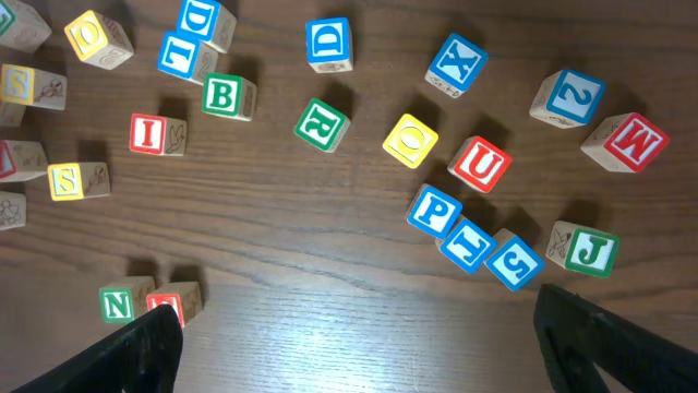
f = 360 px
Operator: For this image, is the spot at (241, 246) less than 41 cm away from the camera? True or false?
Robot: True.
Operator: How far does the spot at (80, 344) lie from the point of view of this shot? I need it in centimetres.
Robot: 33.9 cm.
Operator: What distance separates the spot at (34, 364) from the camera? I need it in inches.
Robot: 13.7 in.
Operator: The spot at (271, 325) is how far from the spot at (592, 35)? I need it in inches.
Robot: 13.5 in.
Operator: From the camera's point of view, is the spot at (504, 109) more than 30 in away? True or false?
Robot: False.
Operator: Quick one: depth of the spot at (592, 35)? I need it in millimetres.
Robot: 256 mm.
